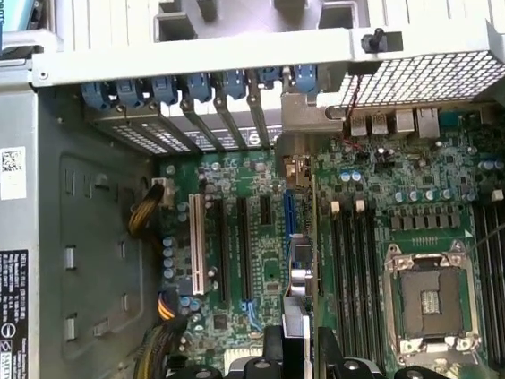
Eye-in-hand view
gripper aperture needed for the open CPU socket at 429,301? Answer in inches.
3.0 in

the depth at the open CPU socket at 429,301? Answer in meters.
0.300 m

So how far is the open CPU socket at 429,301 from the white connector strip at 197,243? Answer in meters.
0.205 m

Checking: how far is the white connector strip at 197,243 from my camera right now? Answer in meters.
0.304 m

